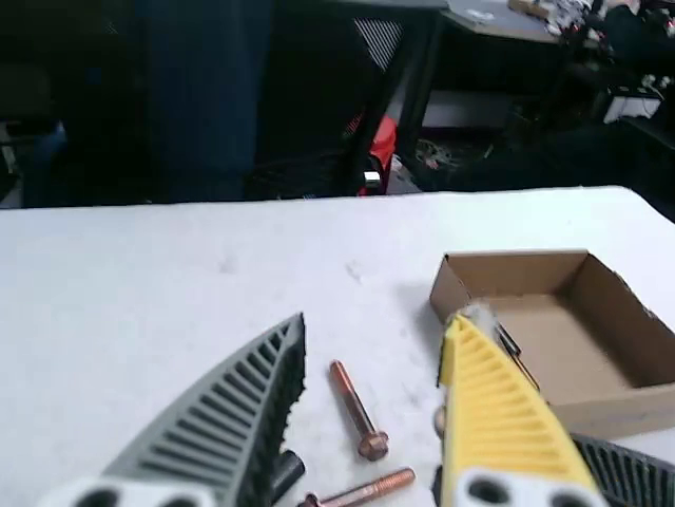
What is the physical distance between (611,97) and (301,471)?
2018 mm

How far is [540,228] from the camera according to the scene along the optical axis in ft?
1.812

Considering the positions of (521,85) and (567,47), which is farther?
(521,85)

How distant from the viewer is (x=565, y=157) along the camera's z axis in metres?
1.578

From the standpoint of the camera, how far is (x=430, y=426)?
31.2 centimetres

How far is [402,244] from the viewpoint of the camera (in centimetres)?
47.5

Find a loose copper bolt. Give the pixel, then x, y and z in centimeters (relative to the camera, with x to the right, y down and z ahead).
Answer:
[353,406], at (0.9, 9.7, 30.3)

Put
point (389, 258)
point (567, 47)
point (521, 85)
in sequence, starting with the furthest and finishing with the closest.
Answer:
point (521, 85) > point (567, 47) > point (389, 258)

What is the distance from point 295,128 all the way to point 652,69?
139.4 centimetres

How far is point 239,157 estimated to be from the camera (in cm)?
49.1

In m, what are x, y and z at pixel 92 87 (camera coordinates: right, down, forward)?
(-0.252, -0.169, 0.486)

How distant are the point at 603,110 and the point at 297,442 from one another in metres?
2.008

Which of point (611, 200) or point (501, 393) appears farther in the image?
point (611, 200)

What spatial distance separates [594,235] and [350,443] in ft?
1.388

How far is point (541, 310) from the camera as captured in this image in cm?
42.6

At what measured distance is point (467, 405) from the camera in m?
0.097

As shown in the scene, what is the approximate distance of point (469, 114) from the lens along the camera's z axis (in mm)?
2202

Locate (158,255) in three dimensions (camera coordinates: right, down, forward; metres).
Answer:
(-0.153, 0.001, 0.403)
